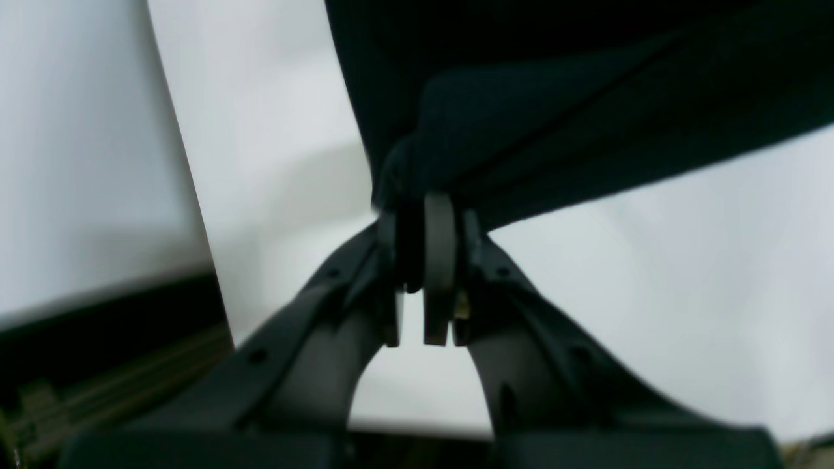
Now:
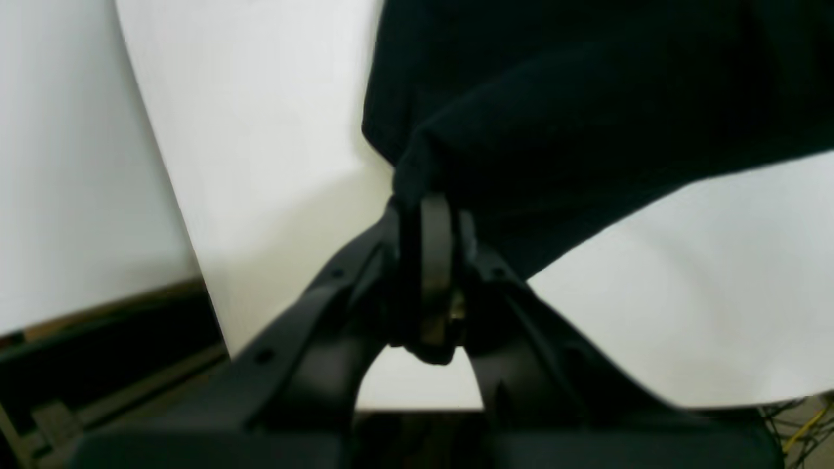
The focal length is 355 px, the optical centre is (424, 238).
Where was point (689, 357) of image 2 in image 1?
[675, 374]
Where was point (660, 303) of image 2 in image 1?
[653, 323]
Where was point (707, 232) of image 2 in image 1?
[703, 262]
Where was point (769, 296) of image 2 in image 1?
[754, 324]
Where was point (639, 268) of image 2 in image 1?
[636, 290]
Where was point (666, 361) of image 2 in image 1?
[654, 376]
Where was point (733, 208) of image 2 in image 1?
[728, 242]
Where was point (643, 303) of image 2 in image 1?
[637, 322]
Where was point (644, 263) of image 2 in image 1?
[642, 285]
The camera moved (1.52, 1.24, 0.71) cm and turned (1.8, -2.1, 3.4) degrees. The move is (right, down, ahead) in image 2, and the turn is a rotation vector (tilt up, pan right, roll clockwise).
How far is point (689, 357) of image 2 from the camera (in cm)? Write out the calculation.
Match in image 1: (675, 374)
Lens distortion: small
Corrected for the turn = (675, 374) rotated by (-1.8, 2.1, -3.4) degrees = (707, 375)
Shift in x = 707 - 689 = 18 px
Pixels from centre = 707 - 424 = 283 px
Depth = (focal length · move right - pixels from centre · move ahead) / shift = (355 · 1.52 - 283 · 0.71) / 18 = (539.6 - 200.93) / 18 = 338.67 / 18 = 18.8 cm
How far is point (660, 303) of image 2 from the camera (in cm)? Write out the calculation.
Match in image 1: (653, 323)
Lens distortion: small
Corrected for the turn = (653, 323) rotated by (-1.8, 2.1, -3.4) degrees = (679, 323)
Shift in y = 323 - 303 = 20 px
Pixels from centre = 323 - 238 = 85 px
Depth = (focal length · move down - pixels from centre · move ahead) / shift = (355 · 1.24 - 85 · 0.71) / 20 = (440.2 - 60.35) / 20 = 379.85 / 20 = 19.0 cm
